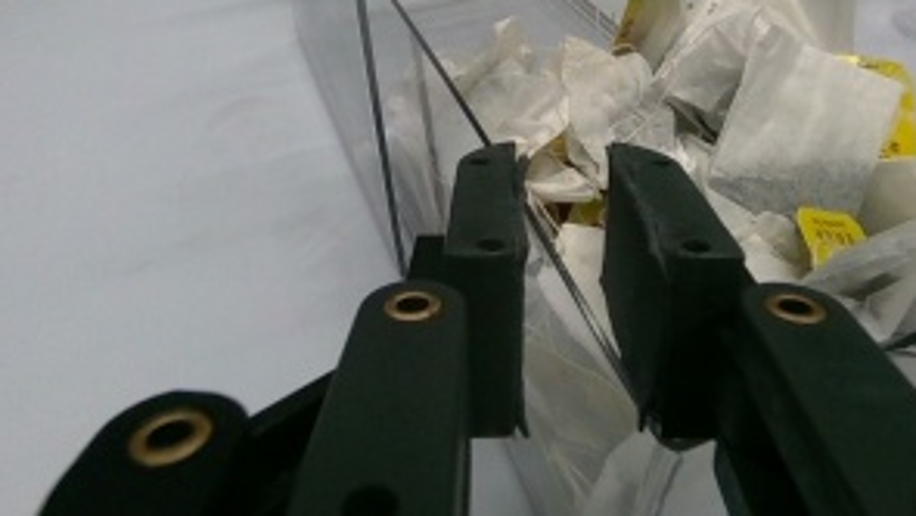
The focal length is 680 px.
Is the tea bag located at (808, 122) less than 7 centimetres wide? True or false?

True.

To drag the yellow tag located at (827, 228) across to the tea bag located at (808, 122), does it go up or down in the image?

up

